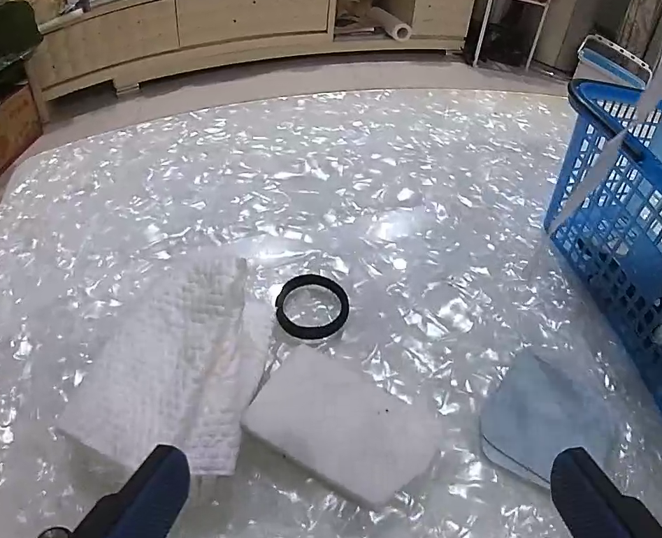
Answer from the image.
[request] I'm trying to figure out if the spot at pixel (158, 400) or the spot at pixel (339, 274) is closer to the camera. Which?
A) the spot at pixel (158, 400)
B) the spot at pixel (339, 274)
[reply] A) the spot at pixel (158, 400)
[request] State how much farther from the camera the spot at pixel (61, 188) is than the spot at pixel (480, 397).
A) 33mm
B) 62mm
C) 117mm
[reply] C) 117mm
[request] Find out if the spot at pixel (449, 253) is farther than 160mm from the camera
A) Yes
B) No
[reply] A) Yes
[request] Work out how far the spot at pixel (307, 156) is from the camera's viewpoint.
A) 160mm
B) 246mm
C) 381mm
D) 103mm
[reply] C) 381mm
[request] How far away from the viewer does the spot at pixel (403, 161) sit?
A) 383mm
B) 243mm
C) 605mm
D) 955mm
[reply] A) 383mm
